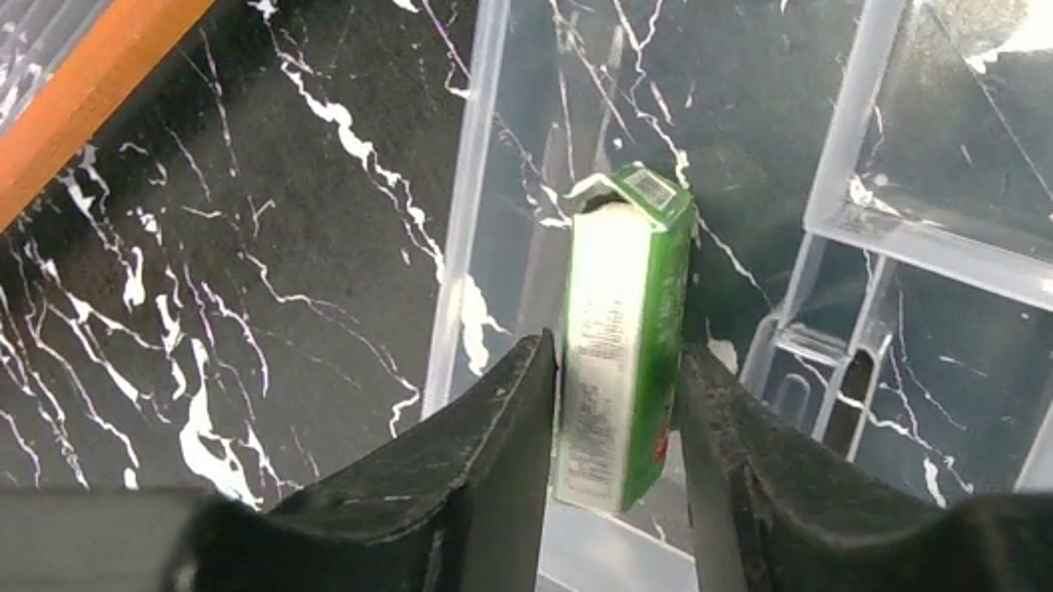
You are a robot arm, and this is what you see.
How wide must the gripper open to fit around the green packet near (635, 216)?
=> 0.024 m
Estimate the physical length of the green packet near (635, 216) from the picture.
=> 0.071 m
